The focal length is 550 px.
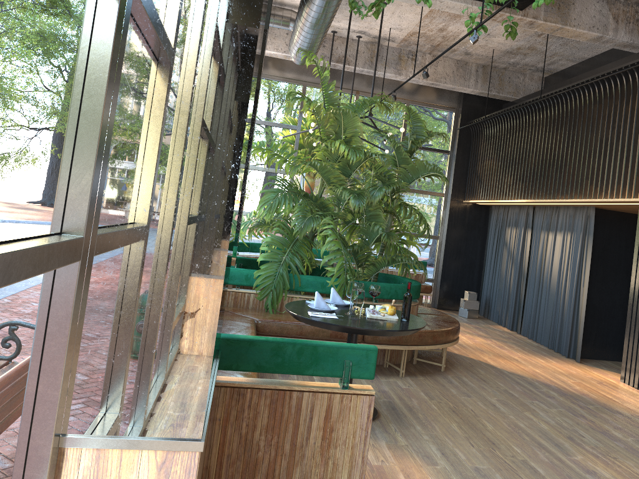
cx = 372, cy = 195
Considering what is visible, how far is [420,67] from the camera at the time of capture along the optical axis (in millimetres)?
9533

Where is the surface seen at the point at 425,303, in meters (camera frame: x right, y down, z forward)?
(0.94, 1.91, 9.78)

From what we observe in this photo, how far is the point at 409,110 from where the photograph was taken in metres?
6.80

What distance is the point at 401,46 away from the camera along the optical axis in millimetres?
9344

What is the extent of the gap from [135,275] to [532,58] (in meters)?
8.59

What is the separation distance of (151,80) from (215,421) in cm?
172

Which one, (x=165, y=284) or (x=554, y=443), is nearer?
(x=165, y=284)

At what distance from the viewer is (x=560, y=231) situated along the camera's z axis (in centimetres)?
795

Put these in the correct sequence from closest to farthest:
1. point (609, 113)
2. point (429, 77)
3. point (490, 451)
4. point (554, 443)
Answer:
point (490, 451)
point (554, 443)
point (609, 113)
point (429, 77)

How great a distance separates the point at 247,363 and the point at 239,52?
160 centimetres

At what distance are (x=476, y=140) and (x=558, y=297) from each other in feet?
11.5

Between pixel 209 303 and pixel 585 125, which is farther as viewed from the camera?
pixel 585 125

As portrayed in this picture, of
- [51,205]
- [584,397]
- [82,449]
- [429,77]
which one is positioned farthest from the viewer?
[429,77]

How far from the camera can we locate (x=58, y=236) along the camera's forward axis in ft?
4.72

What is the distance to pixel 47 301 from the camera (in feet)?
4.81

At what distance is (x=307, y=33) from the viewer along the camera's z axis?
21.0 feet

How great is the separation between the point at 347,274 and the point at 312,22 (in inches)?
107

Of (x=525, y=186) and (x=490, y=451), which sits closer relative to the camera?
(x=490, y=451)

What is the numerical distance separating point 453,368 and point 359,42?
18.0 feet

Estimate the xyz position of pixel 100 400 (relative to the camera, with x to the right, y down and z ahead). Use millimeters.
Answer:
(-770, 582, 1572)

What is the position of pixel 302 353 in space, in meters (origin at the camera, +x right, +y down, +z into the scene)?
(-0.34, 0.78, 2.72)

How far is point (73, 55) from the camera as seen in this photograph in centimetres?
140

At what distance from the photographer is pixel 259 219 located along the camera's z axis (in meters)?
6.94
